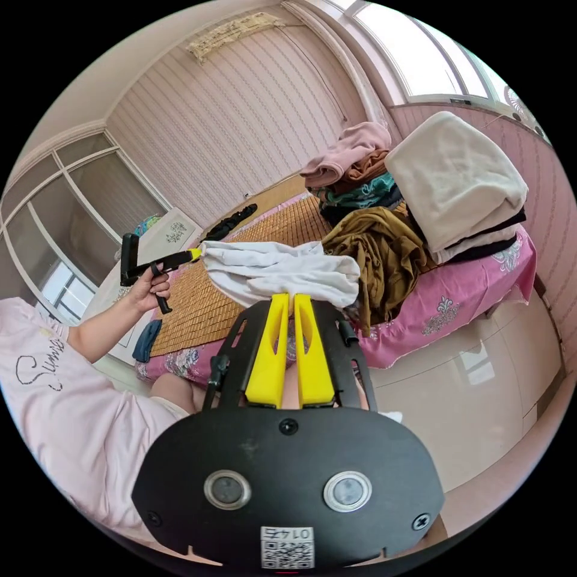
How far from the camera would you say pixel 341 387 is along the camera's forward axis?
6.0 cm

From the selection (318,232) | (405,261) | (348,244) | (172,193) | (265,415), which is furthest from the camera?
(172,193)

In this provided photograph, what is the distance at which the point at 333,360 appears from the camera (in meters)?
0.070

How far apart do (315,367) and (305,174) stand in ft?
2.001

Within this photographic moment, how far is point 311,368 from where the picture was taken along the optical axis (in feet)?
0.223

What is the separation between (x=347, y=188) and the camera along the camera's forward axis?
44.5cm

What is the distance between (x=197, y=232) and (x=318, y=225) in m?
1.887

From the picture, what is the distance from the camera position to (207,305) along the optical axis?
2.424 ft

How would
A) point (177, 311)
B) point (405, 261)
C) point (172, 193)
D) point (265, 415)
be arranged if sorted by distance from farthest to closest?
point (172, 193) > point (177, 311) > point (405, 261) > point (265, 415)

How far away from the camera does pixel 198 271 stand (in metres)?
1.106

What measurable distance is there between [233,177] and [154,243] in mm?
1053

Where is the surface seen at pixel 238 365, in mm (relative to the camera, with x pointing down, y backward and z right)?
(32, -69, -23)

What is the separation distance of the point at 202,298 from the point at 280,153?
1.300 meters

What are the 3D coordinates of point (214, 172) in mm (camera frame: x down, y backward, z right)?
(-1143, -1249, -721)

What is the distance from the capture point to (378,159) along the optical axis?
1.203 ft

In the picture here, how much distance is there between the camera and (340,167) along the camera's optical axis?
35.9 cm

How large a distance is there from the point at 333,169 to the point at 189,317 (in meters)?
0.869

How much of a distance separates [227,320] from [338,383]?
590 millimetres

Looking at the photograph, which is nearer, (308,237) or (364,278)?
(364,278)

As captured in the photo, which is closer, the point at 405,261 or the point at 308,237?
the point at 405,261

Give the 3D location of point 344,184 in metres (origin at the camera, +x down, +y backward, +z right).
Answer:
(-0.329, -0.432, 0.163)

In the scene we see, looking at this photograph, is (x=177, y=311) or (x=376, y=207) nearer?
(x=376, y=207)

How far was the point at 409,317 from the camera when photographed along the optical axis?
0.307m
